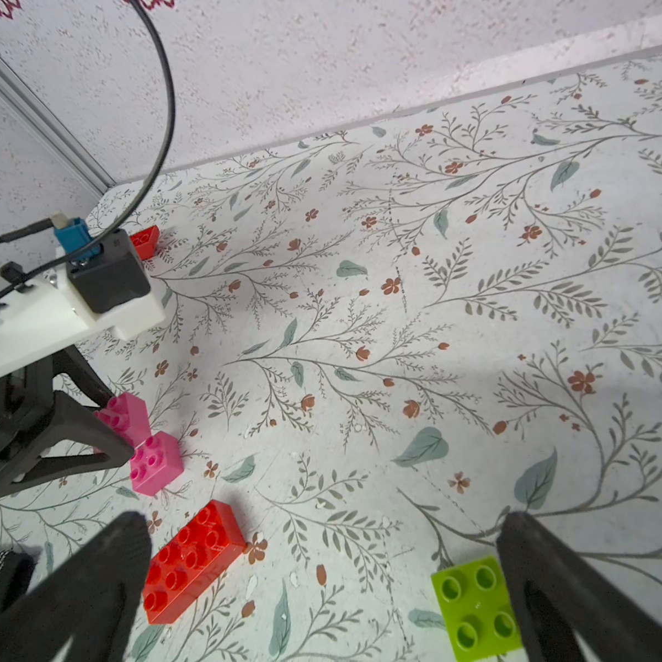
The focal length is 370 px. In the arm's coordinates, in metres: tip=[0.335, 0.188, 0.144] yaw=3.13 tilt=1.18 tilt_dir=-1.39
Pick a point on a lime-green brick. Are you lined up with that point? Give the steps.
Lime-green brick: at (473, 608)
Spot straight below the gripper: (433, 589)
Gap right in the image: about 0.020 m
Gap up in the image: about -0.009 m
Image right, in the arm's axes = (cos(yaw), sin(yaw)) = (cos(3.13), sin(3.13)) = (-1.000, 0.012)
Image up, in the arm's axes = (-sin(yaw), cos(yaw)) = (-0.012, -1.000)
Move = gap right * image right + gap up * image up = 0.020 * (-1.000, 0.012) + (-0.009) * (-0.012, -1.000) = (-0.020, 0.009) m
Goal = tip + move = (0.335, 0.188) + (-0.020, 0.009) = (0.315, 0.197) m
Length of the move = sqrt((-0.020)^2 + 0.009^2) = 0.022 m
Lined up (within 0.02 m)? 0.022 >= 0.02, so no
